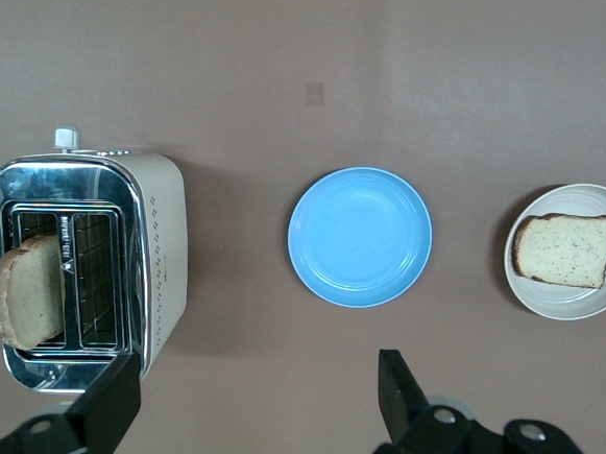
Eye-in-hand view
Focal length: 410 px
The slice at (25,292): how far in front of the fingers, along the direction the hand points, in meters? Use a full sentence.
Along the gripper's pointing direction, the slice at (25,292) lies ahead of the fingertips by 0.209 m.

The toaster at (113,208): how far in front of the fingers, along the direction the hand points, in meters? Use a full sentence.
Along the gripper's pointing direction, the toaster at (113,208) lies ahead of the fingertips by 0.225 m.

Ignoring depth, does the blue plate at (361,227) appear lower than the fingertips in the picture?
No.

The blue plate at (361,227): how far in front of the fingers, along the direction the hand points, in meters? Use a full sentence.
Along the gripper's pointing direction, the blue plate at (361,227) lies ahead of the fingertips by 0.407 m.

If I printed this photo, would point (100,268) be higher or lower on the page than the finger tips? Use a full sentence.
In the photo, point (100,268) appears higher than the finger tips.

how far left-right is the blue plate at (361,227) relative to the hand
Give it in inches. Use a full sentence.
Lining my fingers up with the blue plate at (361,227) takes a sideways move of 4.5 in right.

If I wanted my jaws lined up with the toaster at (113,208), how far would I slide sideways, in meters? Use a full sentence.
The lateral move that lines the hand up with the toaster at (113,208) is 0.156 m left.

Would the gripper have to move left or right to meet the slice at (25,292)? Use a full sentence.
In this image, the slice at (25,292) sits on the gripper's left.

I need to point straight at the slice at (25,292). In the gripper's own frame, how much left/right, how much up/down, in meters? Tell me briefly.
Go 0.236 m left and 0.036 m down.

